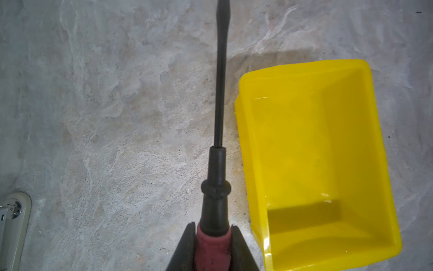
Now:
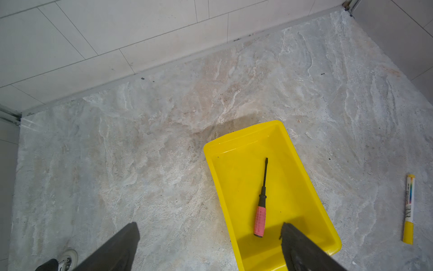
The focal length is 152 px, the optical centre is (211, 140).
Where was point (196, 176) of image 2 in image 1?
[211, 125]
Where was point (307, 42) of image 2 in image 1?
out of view
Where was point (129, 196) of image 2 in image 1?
[110, 133]
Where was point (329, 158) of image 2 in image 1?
[388, 136]
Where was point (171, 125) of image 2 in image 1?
[182, 39]
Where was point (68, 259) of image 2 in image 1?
[16, 203]
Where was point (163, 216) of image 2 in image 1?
[159, 168]
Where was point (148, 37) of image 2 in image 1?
out of view
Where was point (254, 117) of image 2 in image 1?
[308, 56]
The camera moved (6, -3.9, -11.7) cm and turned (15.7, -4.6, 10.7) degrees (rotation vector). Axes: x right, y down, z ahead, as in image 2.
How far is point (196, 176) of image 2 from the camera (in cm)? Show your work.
Same point in image 1: (211, 125)
Lens distortion: small
With the camera's turn undone = (211, 125) rotated by (-15.7, 4.6, -10.7) degrees = (224, 166)
Parallax in x = 224 - 196 = 28 px
Pixels from centre = 224 - 211 = 13 px
Depth = (focal length · move right - pixels from centre · move ahead) / parallax = (152 · 6 - 13 · (-11.7)) / 28 = (912 - (-152.1)) / 28 = 1064.1 / 28 = 38.0 cm
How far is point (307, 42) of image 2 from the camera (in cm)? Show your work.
Same point in image 1: out of view, so can't triangulate
Estimated depth ≈ 47.8 cm
